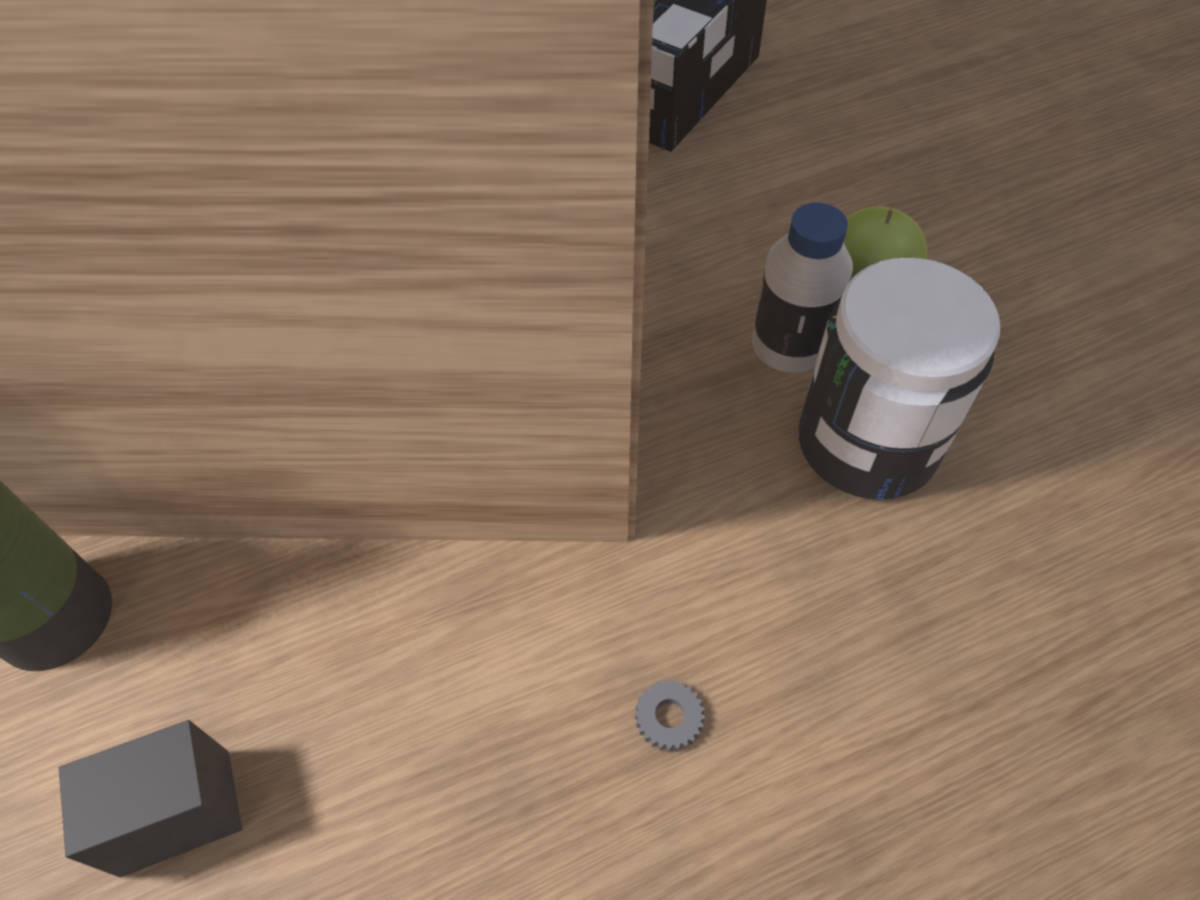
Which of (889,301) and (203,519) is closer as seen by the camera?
(889,301)

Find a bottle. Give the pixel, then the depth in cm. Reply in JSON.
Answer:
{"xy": [802, 288], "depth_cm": 52.2}

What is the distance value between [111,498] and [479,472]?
0.646 ft

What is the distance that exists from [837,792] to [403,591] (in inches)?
9.48

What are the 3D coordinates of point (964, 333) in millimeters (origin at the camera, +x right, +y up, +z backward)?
(172, 55, -448)

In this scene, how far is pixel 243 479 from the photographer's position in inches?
18.55

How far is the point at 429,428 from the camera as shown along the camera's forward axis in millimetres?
430

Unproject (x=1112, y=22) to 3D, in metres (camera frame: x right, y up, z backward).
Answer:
(0.417, 0.348, -0.771)

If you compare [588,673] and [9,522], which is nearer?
[9,522]

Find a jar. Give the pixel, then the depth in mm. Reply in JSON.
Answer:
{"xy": [896, 376], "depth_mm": 442}

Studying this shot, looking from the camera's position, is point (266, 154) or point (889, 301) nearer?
point (266, 154)

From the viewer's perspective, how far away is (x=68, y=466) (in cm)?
46.4

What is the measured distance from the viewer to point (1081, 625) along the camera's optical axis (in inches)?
19.29

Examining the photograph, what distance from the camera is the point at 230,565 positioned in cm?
51.6

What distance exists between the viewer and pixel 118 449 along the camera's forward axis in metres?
0.450

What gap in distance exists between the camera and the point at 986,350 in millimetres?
442

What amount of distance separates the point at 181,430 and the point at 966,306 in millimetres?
375

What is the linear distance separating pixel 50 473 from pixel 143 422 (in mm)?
80

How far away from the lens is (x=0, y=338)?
0.381 metres
